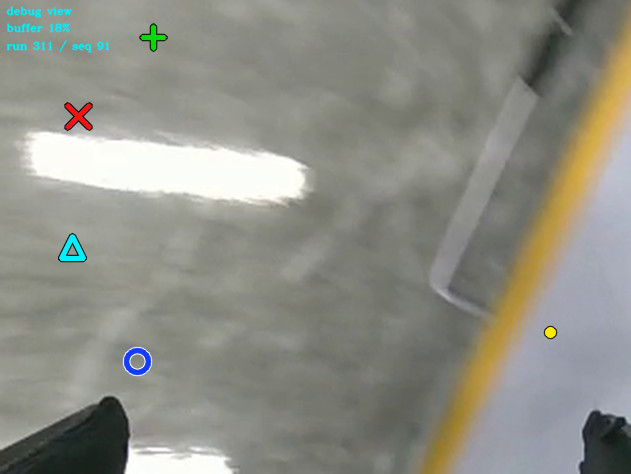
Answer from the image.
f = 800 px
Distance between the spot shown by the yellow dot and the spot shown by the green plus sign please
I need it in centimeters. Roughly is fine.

20

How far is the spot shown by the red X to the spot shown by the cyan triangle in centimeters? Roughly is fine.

5

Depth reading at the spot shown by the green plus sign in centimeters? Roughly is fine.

33

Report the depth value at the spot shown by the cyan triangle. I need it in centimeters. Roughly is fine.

33

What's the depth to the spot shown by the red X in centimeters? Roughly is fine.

33

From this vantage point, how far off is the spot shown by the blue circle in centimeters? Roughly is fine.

33

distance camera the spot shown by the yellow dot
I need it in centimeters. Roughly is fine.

33

